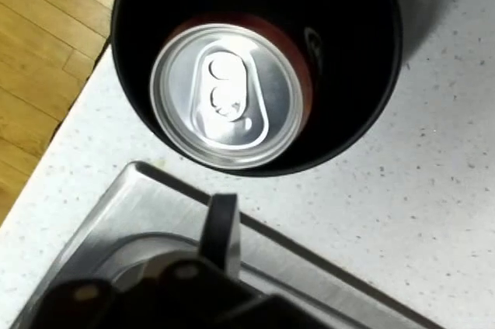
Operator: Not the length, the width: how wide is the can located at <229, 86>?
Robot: 58 millimeters
